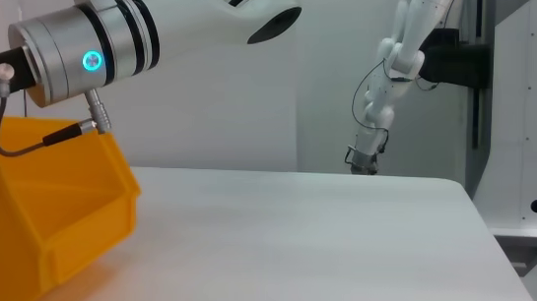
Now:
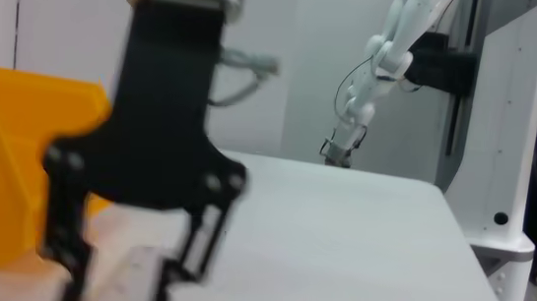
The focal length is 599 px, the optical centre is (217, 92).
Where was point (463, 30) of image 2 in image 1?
[472, 23]
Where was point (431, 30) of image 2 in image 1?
[439, 26]
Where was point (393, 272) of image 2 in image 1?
[413, 273]
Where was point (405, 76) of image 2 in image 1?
[420, 75]
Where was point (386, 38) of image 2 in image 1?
[396, 40]
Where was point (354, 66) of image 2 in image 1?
[368, 72]
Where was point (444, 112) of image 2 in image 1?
[465, 106]
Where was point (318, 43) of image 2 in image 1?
[329, 54]
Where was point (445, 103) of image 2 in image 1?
[465, 97]
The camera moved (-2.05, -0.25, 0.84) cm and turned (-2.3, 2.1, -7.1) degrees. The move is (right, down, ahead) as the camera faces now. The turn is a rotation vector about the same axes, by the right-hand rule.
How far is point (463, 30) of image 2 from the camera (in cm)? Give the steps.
In image 1: (472, 23)
Lens distortion: small
Corrected for the turn = (472, 23) rotated by (2.3, -2.1, 7.1) degrees = (455, 30)
Parallax in x = 455 - 463 = -8 px, too small to triangulate
Estimated depth ≈ 191.6 cm
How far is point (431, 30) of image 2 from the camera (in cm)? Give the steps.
In image 1: (439, 26)
Lens distortion: small
Corrected for the turn = (439, 26) rotated by (2.3, -2.1, 7.1) degrees = (423, 29)
Parallax in x = 423 - 431 = -8 px, too small to triangulate
Estimated depth ≈ 200.8 cm
